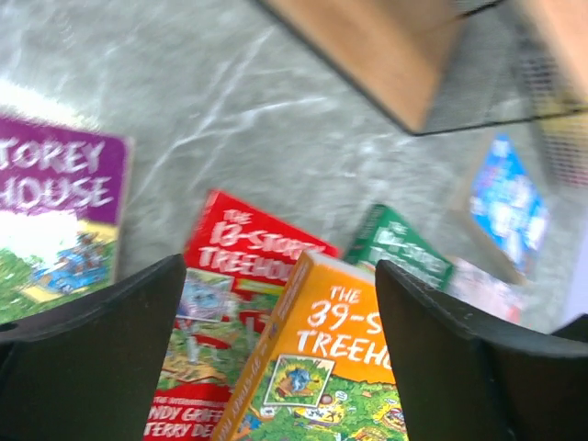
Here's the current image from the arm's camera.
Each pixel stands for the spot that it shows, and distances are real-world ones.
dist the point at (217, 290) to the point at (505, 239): 40.7 centimetres
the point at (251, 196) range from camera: 31.2 centimetres
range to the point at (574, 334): 22.6 centimetres
